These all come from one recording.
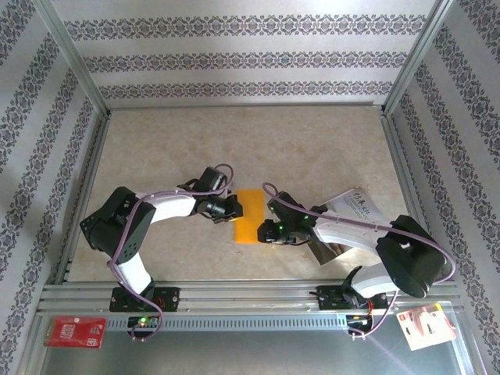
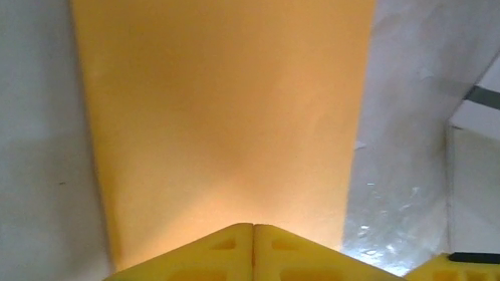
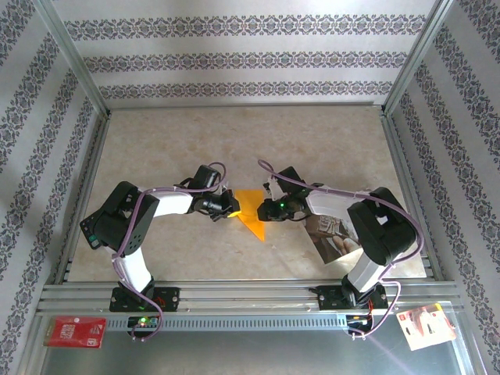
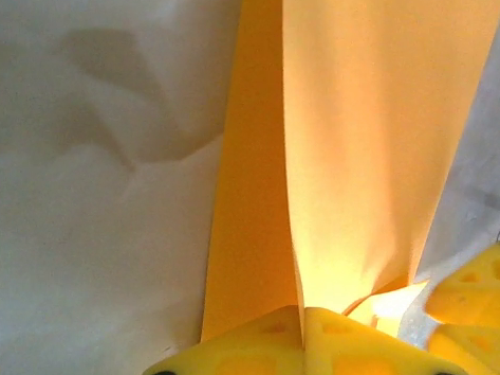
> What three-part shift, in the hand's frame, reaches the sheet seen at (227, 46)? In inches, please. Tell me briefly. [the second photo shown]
Looks like 0.3 inches left, 1.6 inches up and 1.0 inches forward.
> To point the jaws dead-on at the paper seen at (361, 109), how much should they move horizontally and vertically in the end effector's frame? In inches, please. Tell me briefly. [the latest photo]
0.5 inches right and 1.7 inches up, then it's aligned.
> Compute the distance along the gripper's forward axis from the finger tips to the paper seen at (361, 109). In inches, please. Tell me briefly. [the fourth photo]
Around 1.1 inches to go.
